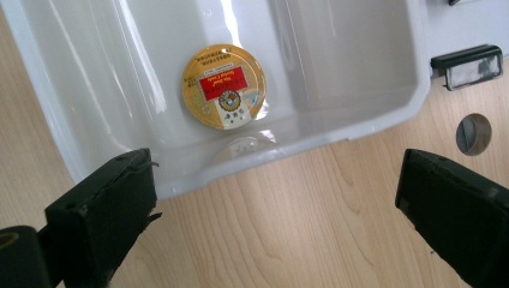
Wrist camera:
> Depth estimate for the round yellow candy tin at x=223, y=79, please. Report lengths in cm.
Roughly 21.3cm.
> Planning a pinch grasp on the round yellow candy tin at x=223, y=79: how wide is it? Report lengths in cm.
Roughly 6.7cm.
